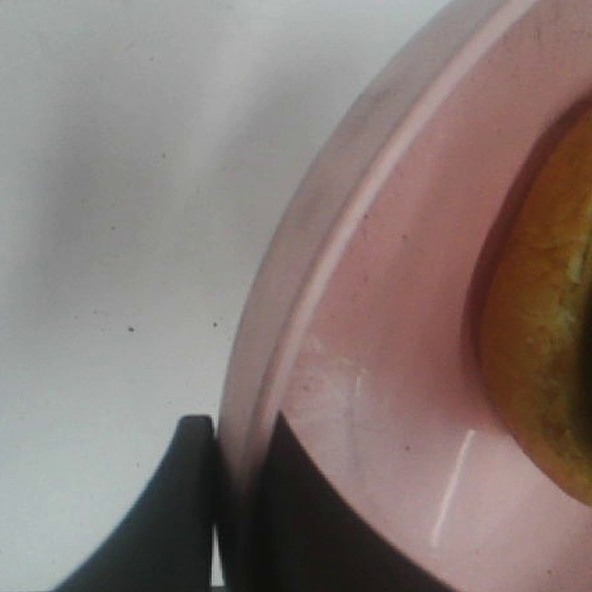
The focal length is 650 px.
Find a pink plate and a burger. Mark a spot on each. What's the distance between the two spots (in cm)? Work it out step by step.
Pink plate: pixel (384, 327), depth ≈ 13.0 cm
Burger: pixel (556, 340), depth ≈ 12.8 cm
Gap across the image ≈ 3.3 cm
Depth gap = 13.0 - 12.8 = 0.2 cm
Straight-line distance = √(gap across the image² + depth gap²) = √(3.3² + 0.2²) = 3.3 cm
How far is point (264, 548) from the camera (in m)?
0.08
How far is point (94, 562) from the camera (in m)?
0.07
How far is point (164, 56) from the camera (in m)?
0.21
